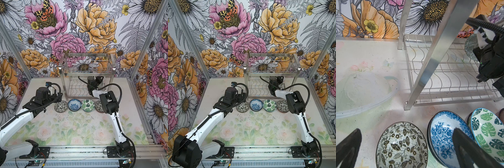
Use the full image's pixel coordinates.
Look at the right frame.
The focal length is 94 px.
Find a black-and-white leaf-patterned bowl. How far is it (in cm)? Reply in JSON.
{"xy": [401, 145], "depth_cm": 26.1}
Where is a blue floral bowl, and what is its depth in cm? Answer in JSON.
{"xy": [440, 134], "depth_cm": 27.2}
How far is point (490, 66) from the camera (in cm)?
24.8
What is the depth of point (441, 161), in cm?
20.2
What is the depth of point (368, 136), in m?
0.263
